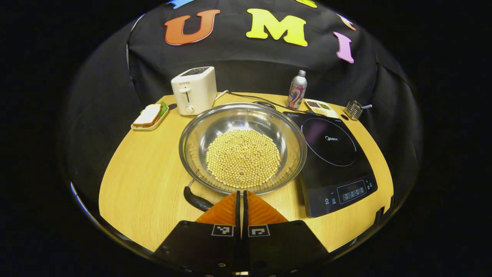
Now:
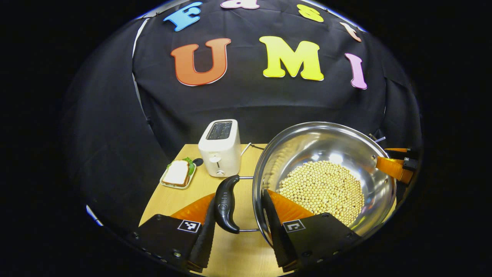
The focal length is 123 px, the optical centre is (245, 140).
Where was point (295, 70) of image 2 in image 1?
[278, 34]
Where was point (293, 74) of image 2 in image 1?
[275, 37]
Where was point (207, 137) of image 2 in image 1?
[182, 75]
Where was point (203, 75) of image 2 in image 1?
[190, 36]
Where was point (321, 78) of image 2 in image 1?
[305, 44]
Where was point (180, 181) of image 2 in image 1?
[148, 120]
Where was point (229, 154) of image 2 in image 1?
[200, 85]
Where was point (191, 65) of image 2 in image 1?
[180, 30]
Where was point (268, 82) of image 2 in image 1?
[251, 41]
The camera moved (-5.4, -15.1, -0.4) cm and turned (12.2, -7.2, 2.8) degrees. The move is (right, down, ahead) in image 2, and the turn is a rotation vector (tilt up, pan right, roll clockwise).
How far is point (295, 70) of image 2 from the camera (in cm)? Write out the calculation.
In image 1: (278, 34)
Lens distortion: too large to triangulate
Estimated depth ~ 49.7 cm
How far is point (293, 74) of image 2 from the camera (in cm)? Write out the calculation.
In image 1: (275, 37)
Lens distortion: too large to triangulate
Estimated depth ~ 51.3 cm
